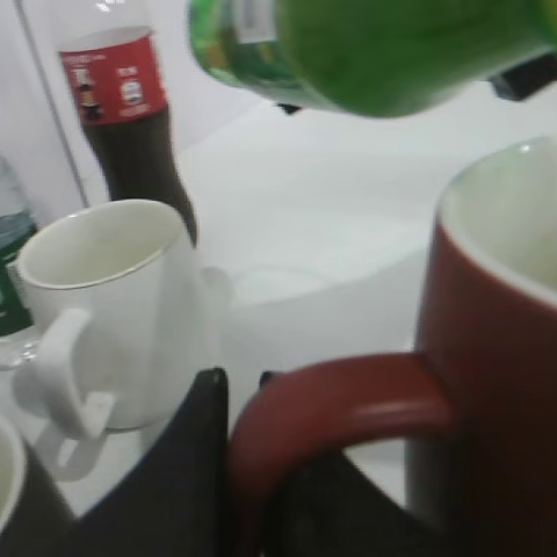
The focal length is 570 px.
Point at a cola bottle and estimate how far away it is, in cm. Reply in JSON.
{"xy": [103, 37], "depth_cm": 33.9}
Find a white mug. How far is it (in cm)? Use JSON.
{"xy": [116, 342], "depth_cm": 25.9}
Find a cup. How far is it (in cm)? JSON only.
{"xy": [492, 399], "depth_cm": 6.9}
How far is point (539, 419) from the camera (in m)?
0.064
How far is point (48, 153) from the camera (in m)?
0.480
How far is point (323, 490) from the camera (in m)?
0.075
